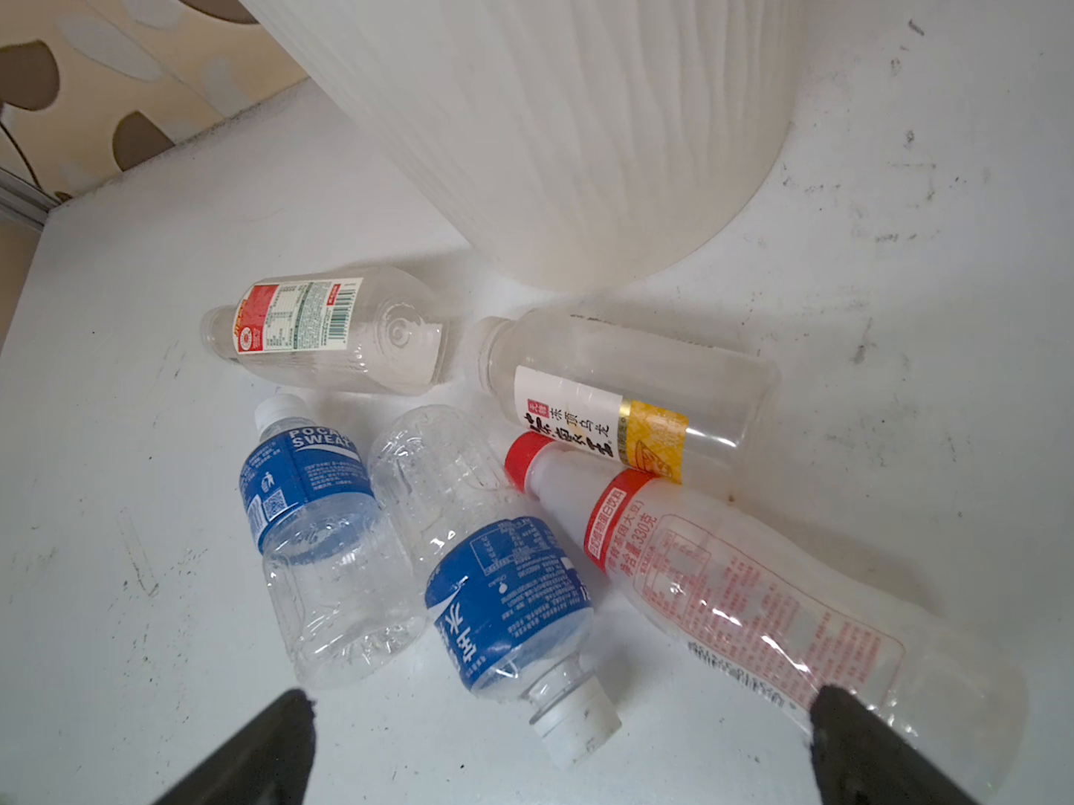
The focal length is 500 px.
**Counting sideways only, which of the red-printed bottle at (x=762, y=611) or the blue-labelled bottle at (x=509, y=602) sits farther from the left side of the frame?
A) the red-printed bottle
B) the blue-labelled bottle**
A

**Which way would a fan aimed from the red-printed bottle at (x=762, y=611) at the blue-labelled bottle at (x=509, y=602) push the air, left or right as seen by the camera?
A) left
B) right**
A

